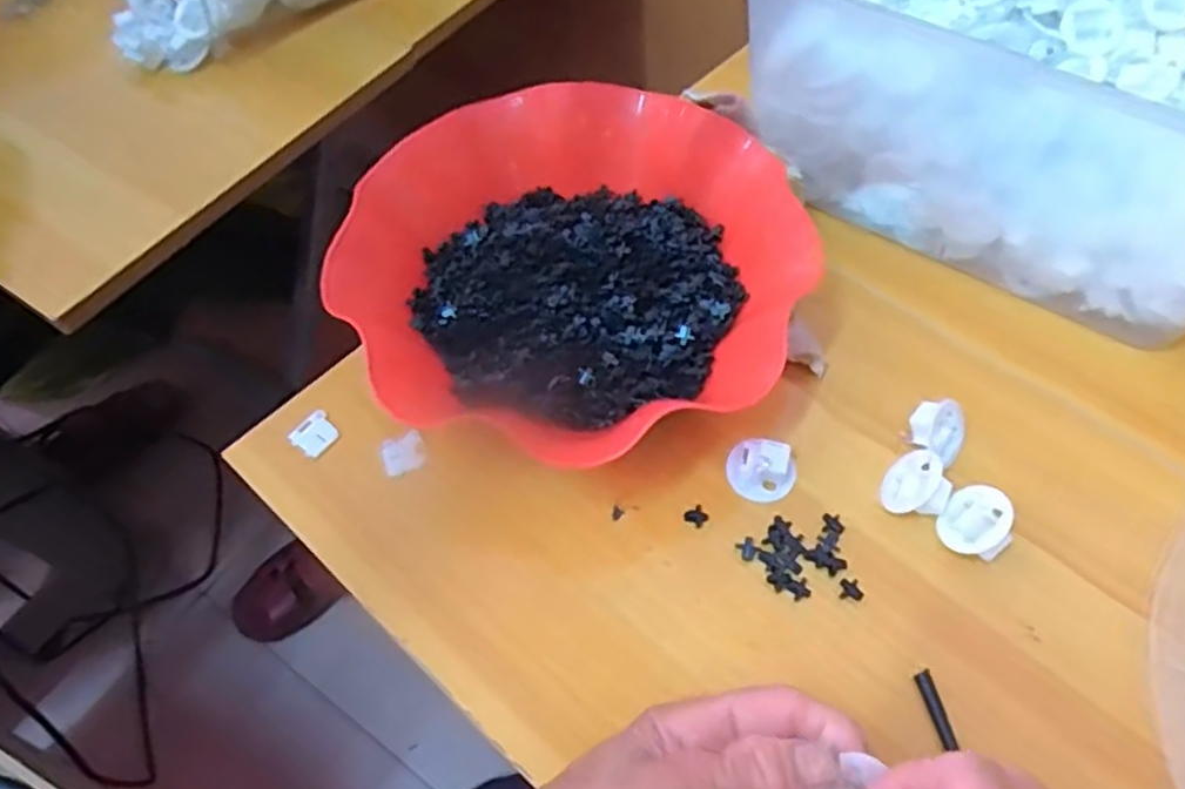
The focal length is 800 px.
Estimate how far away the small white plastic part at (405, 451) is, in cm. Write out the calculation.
Edge pixels: (381, 463), (424, 445)
Actual size ≈ 2.3 cm
Apparent size = √((424 − 381)² + (463 − 445)²) = 47 px
Depth = focal length × actual size ÷ apparent size = 800 × 2.3 ÷ 47 = 39.1 cm
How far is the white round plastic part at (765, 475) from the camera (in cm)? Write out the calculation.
Edge pixels: (725, 470), (796, 470)
Actual size ≈ 3.3 cm
Apparent size = 796 − 725 = 71 px
Depth = focal length × actual size ÷ apparent size = 800 × 3.3 ÷ 71 = 37.2 cm
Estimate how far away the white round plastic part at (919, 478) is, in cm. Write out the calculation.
Edge pixels: (879, 488), (952, 488)
Actual size ≈ 3.3 cm
Apparent size = 952 − 879 = 73 px
Depth = focal length × actual size ÷ apparent size = 800 × 3.3 ÷ 73 = 36.2 cm
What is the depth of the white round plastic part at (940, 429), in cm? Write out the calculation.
Edge pixels: (945, 399), (945, 467)
Actual size ≈ 3.4 cm
Apparent size = 467 − 399 = 68 px
Depth = focal length × actual size ÷ apparent size = 800 × 3.4 ÷ 68 = 40.0 cm
